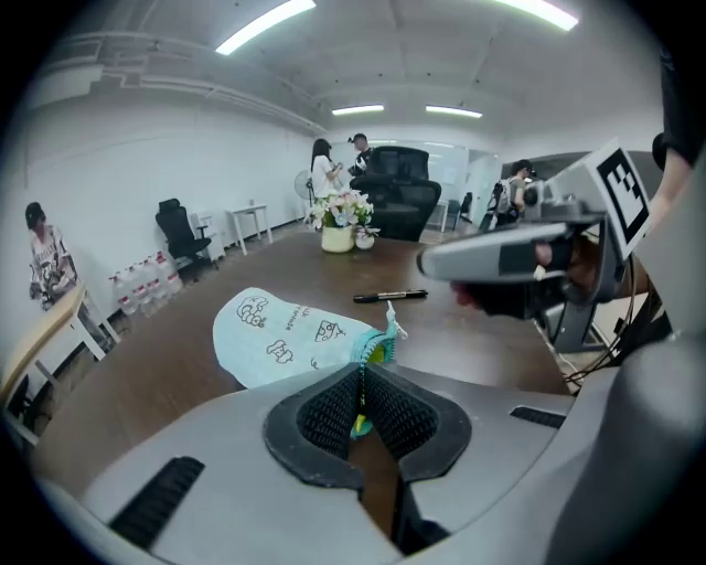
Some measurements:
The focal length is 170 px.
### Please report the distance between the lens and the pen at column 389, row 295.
Approximately 0.31 metres.

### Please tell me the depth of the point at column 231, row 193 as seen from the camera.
2.53 metres.

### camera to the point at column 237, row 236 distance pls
Estimated at 2.92 metres.

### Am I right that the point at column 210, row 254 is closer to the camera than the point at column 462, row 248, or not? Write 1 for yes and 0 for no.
0

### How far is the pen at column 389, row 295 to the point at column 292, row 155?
About 5.24 metres.

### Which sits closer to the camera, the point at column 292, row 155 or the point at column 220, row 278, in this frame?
the point at column 220, row 278

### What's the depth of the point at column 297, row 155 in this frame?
Close to 3.91 metres.

